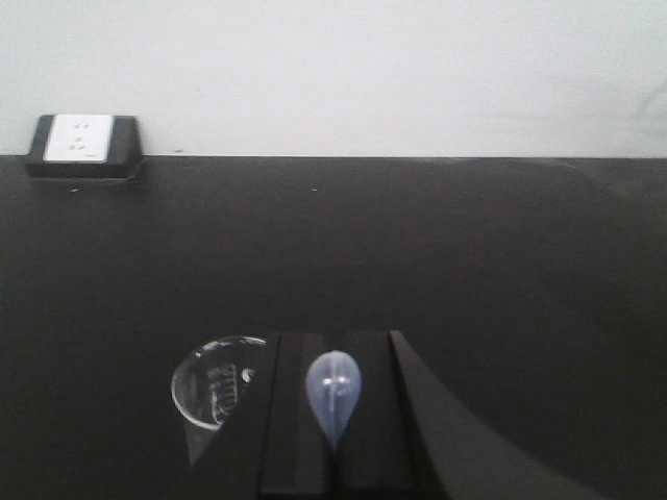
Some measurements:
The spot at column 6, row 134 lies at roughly 809 mm from the camera.
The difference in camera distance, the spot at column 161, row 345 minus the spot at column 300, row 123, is -365 mm.
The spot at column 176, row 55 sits 767 mm from the camera.
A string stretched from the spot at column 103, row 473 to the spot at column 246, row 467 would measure 346 mm.
